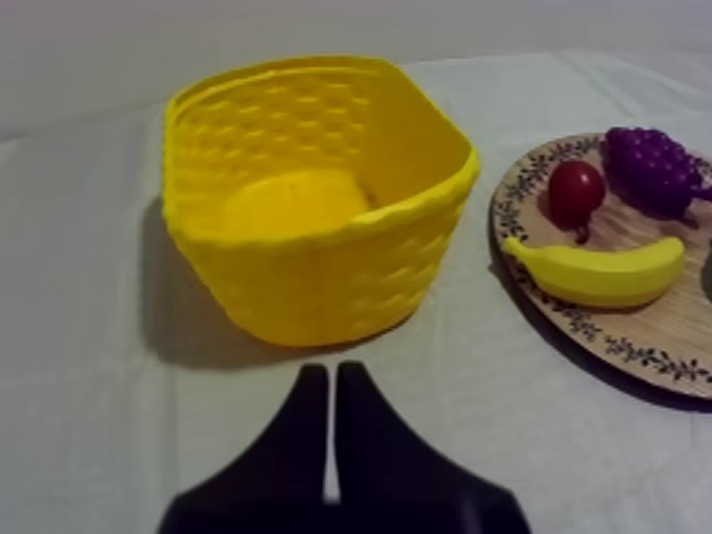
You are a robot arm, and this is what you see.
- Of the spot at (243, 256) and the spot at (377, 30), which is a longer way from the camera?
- the spot at (377, 30)
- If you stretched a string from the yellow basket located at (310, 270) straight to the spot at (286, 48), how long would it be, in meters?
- around 0.463 m
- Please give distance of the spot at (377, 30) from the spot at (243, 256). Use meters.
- around 0.497 m
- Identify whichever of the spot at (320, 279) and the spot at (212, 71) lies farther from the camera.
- the spot at (212, 71)
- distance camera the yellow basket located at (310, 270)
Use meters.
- around 0.296 m
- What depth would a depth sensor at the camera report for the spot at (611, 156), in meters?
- around 0.483 m
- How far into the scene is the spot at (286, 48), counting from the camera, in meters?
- around 0.659 m
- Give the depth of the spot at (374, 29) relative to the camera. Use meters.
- around 0.667 m
